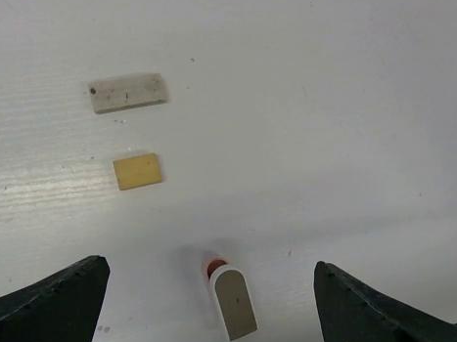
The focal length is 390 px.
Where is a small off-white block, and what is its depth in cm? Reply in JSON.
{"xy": [118, 94], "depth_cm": 28.6}
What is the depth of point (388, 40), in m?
0.351
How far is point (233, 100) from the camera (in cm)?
31.4
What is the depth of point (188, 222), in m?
0.309
